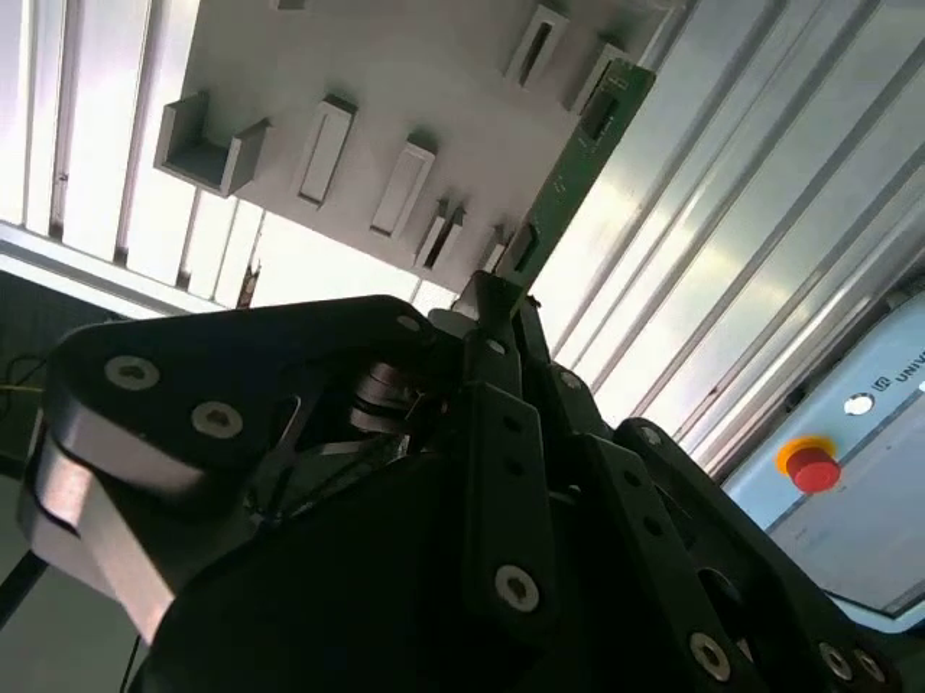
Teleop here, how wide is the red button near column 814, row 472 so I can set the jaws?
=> 2.7 centimeters
